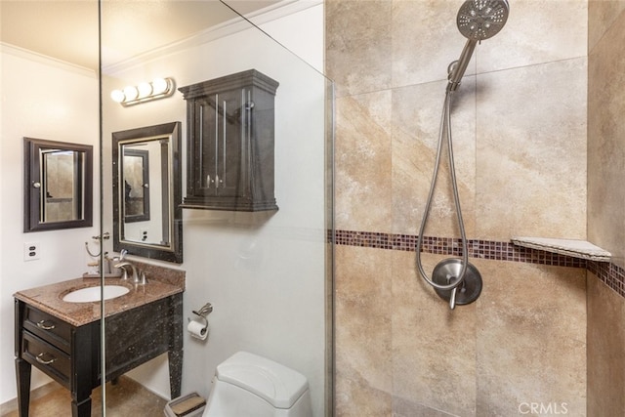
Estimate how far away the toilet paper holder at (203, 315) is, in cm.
90.5
